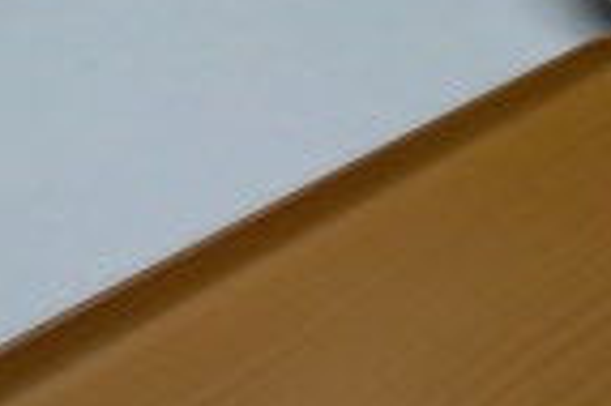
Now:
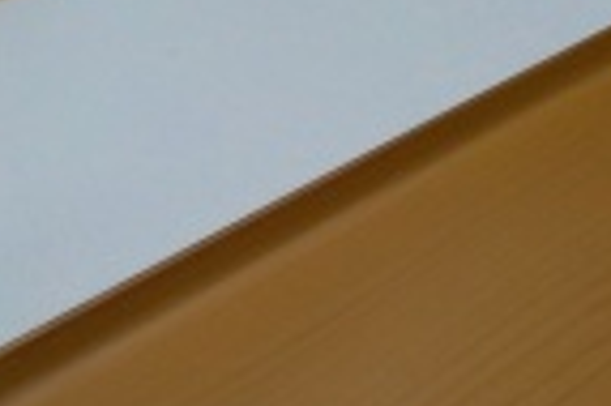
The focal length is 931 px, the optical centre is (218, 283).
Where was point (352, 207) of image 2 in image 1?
[281, 247]
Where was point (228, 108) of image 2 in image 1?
[151, 131]
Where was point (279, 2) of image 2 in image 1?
[209, 16]
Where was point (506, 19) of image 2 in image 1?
[443, 46]
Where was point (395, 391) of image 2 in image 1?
out of view
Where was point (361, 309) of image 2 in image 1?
[289, 365]
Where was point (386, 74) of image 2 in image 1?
[319, 100]
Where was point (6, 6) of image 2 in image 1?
out of view
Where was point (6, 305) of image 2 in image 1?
out of view
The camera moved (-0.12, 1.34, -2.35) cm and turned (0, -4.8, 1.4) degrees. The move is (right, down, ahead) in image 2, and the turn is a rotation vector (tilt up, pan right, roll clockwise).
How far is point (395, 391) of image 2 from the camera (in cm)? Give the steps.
Match in image 1: out of view, so can't triangulate
Estimated depth ≈ 24.1 cm
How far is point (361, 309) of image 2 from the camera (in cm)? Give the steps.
Match in image 1: (289, 365)
Lens distortion: small
Corrected for the turn = (289, 365) rotated by (0, 4.8, -1.4) degrees = (370, 363)
Disparity in y = 363 - 309 = 54 px
Pixels from centre = 363 - 283 = 80 px
Depth = (focal length × move down - pixels from centre × move ahead) / disparity = (931 × 1.34 - 80 × (-2.35)) / 54 = (1247.54 - (-188)) / 54 = 1435.54 / 54 = 26.6 cm
